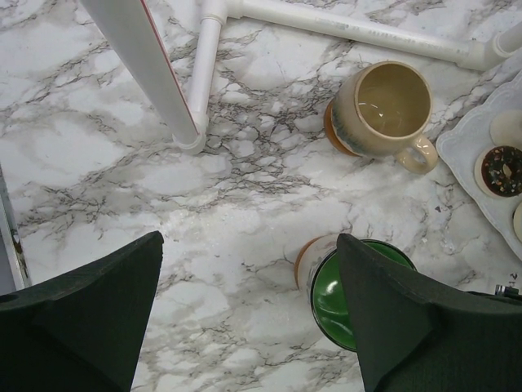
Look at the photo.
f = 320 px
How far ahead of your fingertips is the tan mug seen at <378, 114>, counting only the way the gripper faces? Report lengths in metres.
about 0.258 m
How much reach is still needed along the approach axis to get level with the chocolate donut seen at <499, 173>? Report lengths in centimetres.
about 20.0 cm
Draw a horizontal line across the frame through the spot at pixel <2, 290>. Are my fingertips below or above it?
above
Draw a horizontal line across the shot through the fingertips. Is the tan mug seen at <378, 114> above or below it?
above
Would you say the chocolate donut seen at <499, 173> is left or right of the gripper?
right
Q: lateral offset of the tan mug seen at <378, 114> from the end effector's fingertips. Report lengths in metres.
0.151 m to the right
